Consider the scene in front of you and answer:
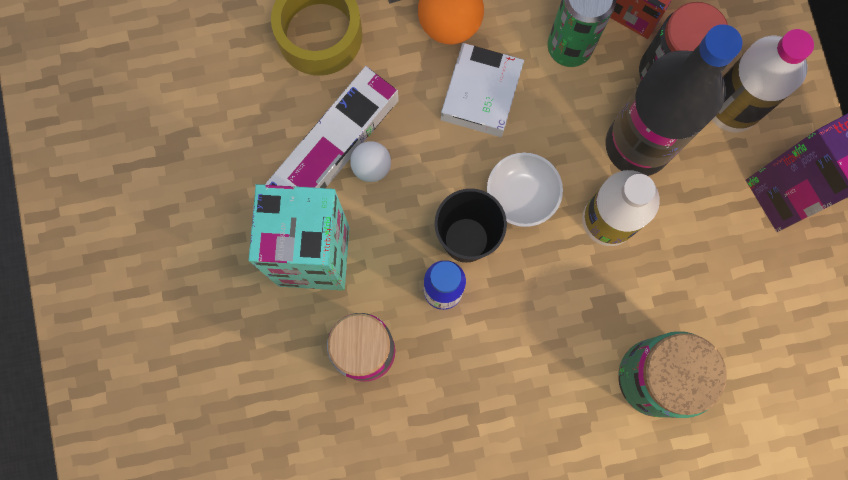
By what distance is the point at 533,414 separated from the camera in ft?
3.313

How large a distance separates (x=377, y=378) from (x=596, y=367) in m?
0.236

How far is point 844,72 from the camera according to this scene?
1358 millimetres

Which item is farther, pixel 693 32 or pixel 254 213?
pixel 693 32

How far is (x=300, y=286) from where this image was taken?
101.8cm

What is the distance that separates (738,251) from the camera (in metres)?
1.042

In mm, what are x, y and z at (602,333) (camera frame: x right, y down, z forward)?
(194, 101, 1025)

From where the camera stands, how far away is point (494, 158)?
1.059 metres

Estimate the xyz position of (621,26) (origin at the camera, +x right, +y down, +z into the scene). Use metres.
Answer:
(0.227, -0.246, 1.087)

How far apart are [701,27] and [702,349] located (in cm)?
32.4

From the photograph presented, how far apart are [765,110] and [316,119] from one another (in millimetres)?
485

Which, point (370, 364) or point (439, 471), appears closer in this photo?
point (370, 364)

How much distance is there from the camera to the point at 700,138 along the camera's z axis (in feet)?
3.492

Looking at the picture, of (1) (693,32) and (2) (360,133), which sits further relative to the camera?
(2) (360,133)

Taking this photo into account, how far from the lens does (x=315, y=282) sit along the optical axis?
97.6 cm

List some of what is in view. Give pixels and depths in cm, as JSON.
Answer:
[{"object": "jar", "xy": [361, 347], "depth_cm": 90.6}, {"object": "cup", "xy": [470, 224], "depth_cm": 104.2}]

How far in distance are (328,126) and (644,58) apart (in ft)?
1.172

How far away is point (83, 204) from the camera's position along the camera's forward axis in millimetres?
1048
